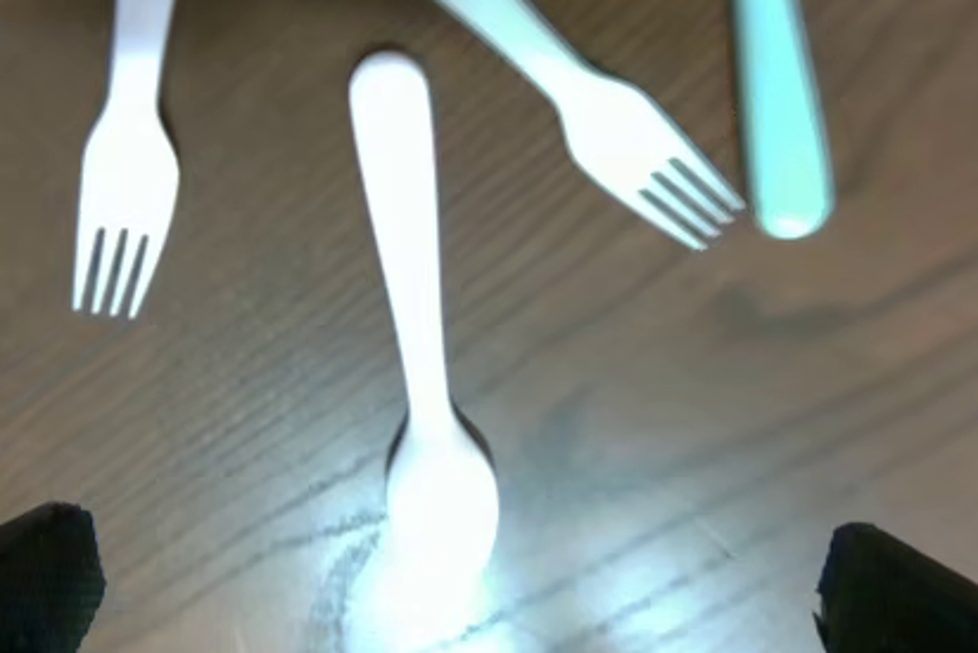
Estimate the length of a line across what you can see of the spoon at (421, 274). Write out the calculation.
True span ≈ 16.1 cm
Edges: (402, 56), (448, 581)
Apparent span = √((448 - 402)² + (581 - 56)²) = 527 px
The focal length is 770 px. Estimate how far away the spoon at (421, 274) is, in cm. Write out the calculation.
Distance from the camera = focal length × true span / apparent span = 770 × 16.1 / 527 = 23.5 cm
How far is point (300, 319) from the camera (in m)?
0.228
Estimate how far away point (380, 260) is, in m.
0.227
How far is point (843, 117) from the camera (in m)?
0.228
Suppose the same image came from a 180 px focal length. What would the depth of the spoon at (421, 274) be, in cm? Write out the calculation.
Distance from the camera = focal length × true span / apparent span = 180 × 16.1 / 527 = 5.5 cm
